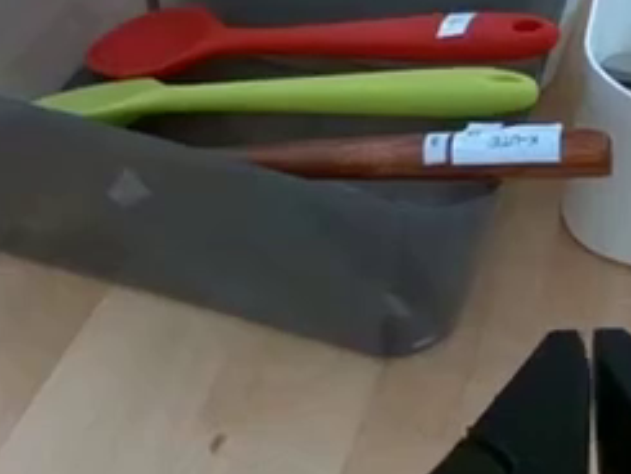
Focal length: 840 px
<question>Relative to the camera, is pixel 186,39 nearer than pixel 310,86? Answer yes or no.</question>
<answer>no</answer>
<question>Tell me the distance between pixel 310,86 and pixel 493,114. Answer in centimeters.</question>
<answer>5.9 cm</answer>
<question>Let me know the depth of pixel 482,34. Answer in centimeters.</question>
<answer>24.5 cm</answer>
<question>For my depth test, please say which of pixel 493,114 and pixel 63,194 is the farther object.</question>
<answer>pixel 63,194</answer>
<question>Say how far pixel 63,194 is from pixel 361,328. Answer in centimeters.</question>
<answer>9.4 cm</answer>
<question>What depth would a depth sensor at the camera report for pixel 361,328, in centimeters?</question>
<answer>26.0 cm</answer>
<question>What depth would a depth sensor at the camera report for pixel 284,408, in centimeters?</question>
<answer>26.1 cm</answer>
